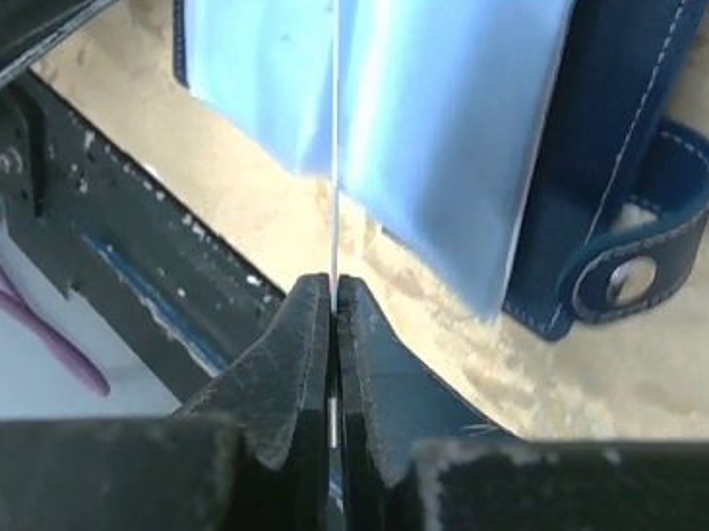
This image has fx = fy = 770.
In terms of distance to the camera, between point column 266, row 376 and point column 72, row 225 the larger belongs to point column 72, row 225.
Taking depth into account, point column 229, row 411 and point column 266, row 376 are 1 centimetre apart.
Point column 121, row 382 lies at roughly 42 centimetres from the camera.
